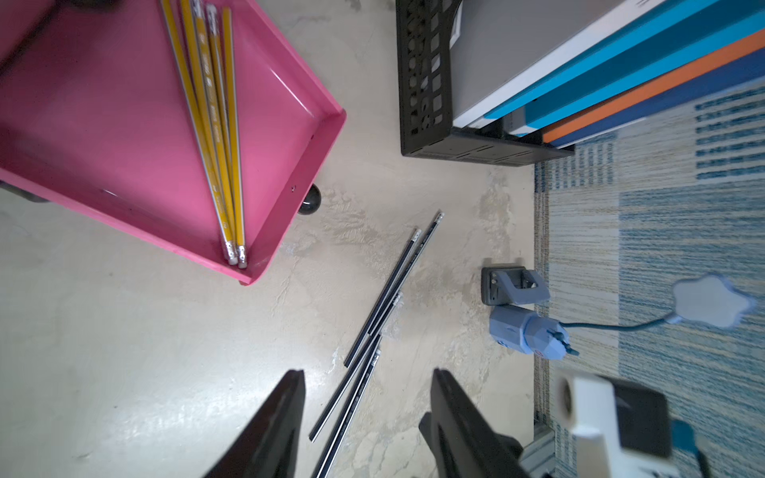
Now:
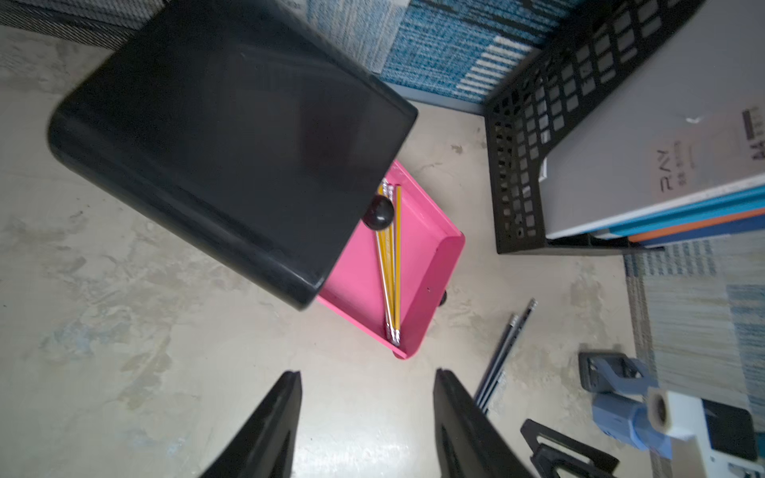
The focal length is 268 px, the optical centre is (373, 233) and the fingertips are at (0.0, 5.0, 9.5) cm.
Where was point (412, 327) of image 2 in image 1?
[267, 242]
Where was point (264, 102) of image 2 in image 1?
out of view
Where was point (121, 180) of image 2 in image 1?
out of view
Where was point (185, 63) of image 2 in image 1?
out of view
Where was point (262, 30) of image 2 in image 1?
out of view
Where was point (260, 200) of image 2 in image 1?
out of view
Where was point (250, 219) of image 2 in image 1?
out of view
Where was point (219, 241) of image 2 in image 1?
out of view
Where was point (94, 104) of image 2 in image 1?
out of view
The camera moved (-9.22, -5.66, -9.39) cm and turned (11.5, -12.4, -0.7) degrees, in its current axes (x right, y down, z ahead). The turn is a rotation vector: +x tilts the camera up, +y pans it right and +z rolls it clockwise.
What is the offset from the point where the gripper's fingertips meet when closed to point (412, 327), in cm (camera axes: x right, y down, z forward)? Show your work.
In image 1: (267, 242)
Lens distortion: small
Without the rotation = (267, 242) rotated by (-11.5, 12.4, 0.7) degrees = (328, 294)
Disparity in x = 328 - 412 = -84 px
Pixels from centre = 328 - 373 = -45 px
Depth = (focal length · move right - pixels from centre · move ahead) / disparity = (268 · (-9.22) - (-45) · (-9.39)) / (-84) = (-2470.96 - 422.55) / (-84) = -2893.51 / (-84) = 34.4 cm
Right of the camera ≈ 5.1 cm
Down from the camera ≈ 11.3 cm
Offset = (right, down, depth) - fingertips = (5.1, 11.3, 34.4) - (0.0, 5.0, 9.5) = (5.1, 6.3, 24.9) cm
Would closing now pinch that exact spot? no
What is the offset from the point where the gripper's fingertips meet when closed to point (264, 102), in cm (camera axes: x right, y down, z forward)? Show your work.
In image 1: out of view, so can't triangulate
Depth by eye ≈ 18.6 cm
Right of the camera ≈ -7.6 cm
Down from the camera ≈ -8.6 cm
Offset = (right, down, depth) - fingertips = (-7.6, -8.6, 18.6) - (0.0, 5.0, 9.5) = (-7.6, -13.6, 9.1) cm
Would closing now pinch that exact spot? no
